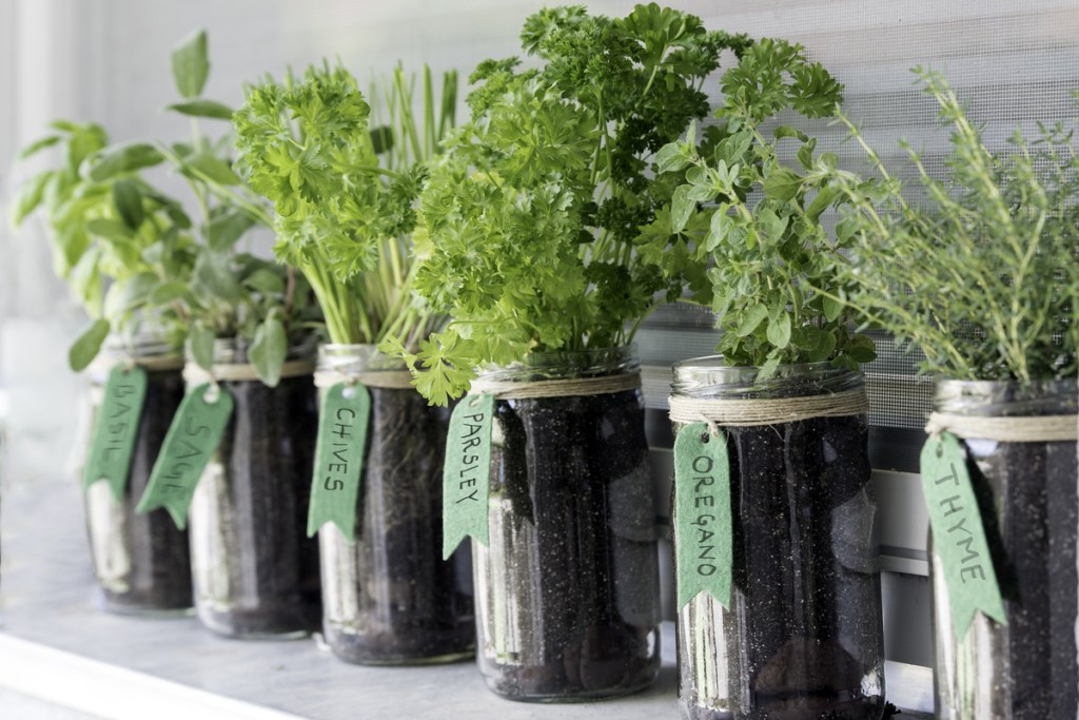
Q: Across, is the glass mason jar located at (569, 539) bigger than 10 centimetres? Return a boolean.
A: false
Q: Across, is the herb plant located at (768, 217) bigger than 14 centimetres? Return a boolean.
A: false
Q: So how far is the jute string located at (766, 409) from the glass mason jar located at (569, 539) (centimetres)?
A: About 12.8 centimetres, straight-line.
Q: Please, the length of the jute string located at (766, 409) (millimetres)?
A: That's around 86 millimetres.
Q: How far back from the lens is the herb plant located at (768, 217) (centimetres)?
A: Depth: 78.8 centimetres.
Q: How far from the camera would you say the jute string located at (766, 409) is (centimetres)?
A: The depth is 80.6 centimetres.
